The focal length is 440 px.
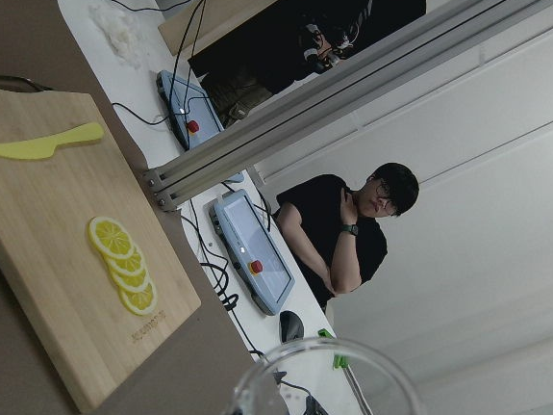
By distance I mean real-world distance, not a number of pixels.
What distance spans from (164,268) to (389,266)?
219.1 cm

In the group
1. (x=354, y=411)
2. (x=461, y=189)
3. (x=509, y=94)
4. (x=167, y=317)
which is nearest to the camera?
(x=354, y=411)

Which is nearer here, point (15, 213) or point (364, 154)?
point (15, 213)

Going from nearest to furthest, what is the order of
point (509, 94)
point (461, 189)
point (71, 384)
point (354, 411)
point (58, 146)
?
1. point (354, 411)
2. point (71, 384)
3. point (58, 146)
4. point (509, 94)
5. point (461, 189)

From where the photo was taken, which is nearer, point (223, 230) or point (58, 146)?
point (58, 146)

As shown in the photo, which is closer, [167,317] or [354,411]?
[354,411]

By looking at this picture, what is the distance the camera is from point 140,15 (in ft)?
3.862

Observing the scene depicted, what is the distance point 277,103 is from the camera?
23.08 inches

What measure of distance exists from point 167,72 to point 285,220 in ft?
2.403

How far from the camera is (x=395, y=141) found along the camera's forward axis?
2417mm

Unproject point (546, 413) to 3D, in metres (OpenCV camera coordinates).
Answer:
(1.158, 0.883, 1.897)

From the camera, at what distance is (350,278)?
164.9 cm

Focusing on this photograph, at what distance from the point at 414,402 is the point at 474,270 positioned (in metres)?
2.510

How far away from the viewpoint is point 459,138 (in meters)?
2.337

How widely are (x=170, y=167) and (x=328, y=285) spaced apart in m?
1.163

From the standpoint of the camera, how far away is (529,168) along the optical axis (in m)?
2.297

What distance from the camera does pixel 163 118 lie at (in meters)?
1.036

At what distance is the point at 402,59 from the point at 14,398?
525 millimetres

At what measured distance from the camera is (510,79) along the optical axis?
7.263 ft

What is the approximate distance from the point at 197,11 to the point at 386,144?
149.1 cm

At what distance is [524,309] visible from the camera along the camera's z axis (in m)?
2.469

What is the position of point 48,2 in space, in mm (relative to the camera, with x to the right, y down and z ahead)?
(-330, -297, 641)

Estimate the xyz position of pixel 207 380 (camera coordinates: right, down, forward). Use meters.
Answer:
(-0.091, 0.228, 0.590)
